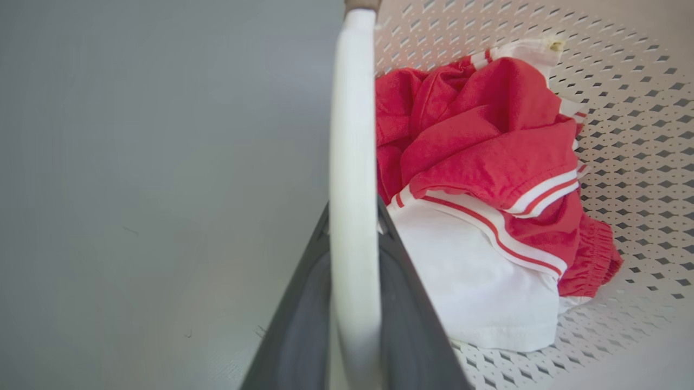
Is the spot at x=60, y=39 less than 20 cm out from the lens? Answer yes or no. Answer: no
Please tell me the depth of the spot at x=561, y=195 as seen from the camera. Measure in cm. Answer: 16.3 cm
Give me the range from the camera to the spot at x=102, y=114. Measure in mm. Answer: 304 mm
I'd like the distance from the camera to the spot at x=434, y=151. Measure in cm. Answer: 17.5 cm
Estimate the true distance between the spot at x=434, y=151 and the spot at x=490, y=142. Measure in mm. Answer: 34 mm
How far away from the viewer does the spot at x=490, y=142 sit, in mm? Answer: 160 mm
